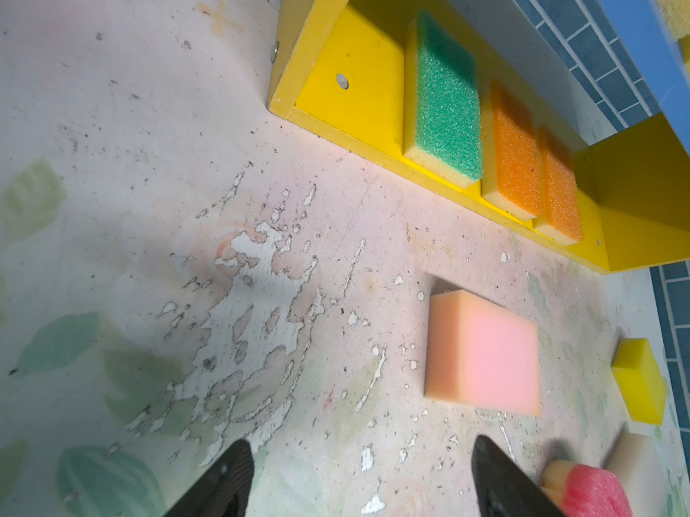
[request] Does nudging the pink sponge @ column 584, row 489 toward the right edge of the picture mean closing in on the green-topped sponge @ column 440, row 144 sideways?
[reply] no
[request] Seen from the camera, which direction should I sweep my arm to get from the orange sponge @ column 558, row 221 over to the green-topped sponge @ column 440, row 144: right or left?
[reply] left
[request] If only the pink sponge @ column 584, row 489 can be moved, which way, left or right, should it go in the camera image to line up with the gripper?
[reply] left
